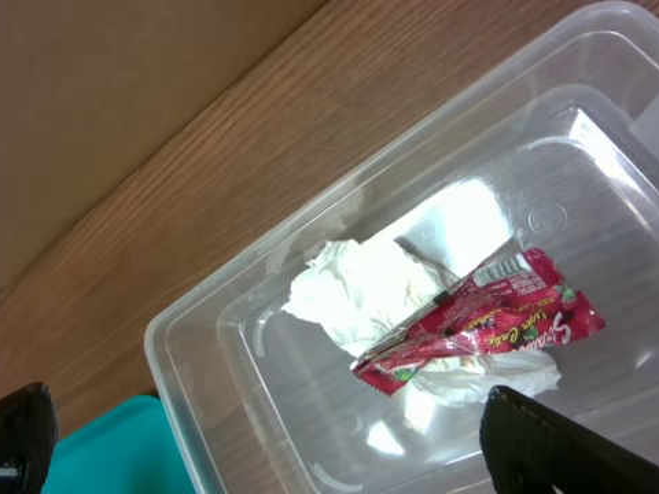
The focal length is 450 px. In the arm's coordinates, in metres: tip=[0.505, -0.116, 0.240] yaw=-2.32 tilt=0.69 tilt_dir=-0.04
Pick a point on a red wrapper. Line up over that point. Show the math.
Red wrapper: pixel (512, 309)
Where the gripper would land: (418, 326)
Error right in the picture ≈ 0.050 m
Error up in the picture ≈ 0.011 m
Picture right, in the arm's axes = (cos(yaw), sin(yaw)) = (cos(-2.32), sin(-2.32)) = (-0.681, -0.732)
Picture up, in the arm's axes = (-sin(yaw), cos(yaw)) = (0.732, -0.681)
Move = error right * picture right + error up * picture up = 0.050 * (-0.681, -0.732) + 0.011 * (0.732, -0.681) = (-0.026, -0.044) m
Target = tip + move = (0.505, -0.116) + (-0.026, -0.044) = (0.479, -0.160) m
Length of the move = sqrt((-0.026)^2 + (-0.044)^2) = 0.051 m
Already lined up (within 0.02 m)? 0.051 >= 0.02, so no
